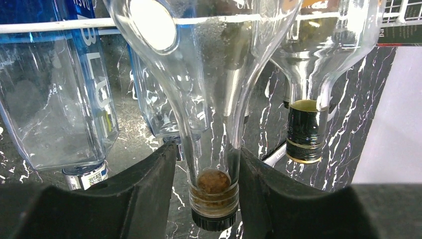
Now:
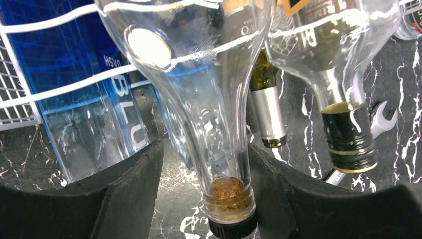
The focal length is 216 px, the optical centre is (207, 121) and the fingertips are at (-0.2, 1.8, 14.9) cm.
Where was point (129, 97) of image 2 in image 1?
[96, 47]
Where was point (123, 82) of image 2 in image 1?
[91, 30]
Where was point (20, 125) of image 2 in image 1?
out of view
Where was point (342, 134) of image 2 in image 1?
[303, 130]
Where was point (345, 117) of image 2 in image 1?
[310, 116]
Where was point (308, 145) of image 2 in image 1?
[262, 125]
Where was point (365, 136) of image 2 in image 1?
[319, 135]
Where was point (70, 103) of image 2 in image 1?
[12, 36]
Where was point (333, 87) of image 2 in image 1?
[303, 83]
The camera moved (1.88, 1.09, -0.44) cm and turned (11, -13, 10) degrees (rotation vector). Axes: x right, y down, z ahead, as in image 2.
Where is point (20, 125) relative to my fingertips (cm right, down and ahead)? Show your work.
In image 1: out of view, so can't triangulate
Estimated depth ≈ 16.8 cm
Right of the camera ≈ -14.8 cm
Down from the camera ≈ 0.3 cm
From the fingertips = (right, down, depth) - fingertips = (-14.8, 0.3, 16.8) - (-0.2, 1.8, 14.9) = (-14.6, -1.5, 1.9) cm
If I closed now, would that point be between the fingertips? no
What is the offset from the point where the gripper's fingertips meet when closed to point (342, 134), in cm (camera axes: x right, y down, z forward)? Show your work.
In image 1: (303, 130)
Lens distortion: small
Without the rotation = (303, 130) rotated by (-11, 13, -10) degrees = (376, 152)
Parallax in x = 376 - 342 = 34 px
Pixels from centre = 376 - 207 = 169 px
Depth = (focal length · move right - pixels from centre · move ahead) / parallax = (216 · 1.88 - 169 · (-0.44)) / 34 = (406.08 - (-74.36)) / 34 = 480.44 / 34 = 14.1 cm
Right of the camera ≈ 9.0 cm
Down from the camera ≈ 0.8 cm
From the fingertips = (right, down, depth) - fingertips = (9.0, 0.8, 14.1) - (-0.2, 1.8, 14.9) = (9.2, -1.0, -0.8) cm
If I closed now, would that point be between the fingertips? no
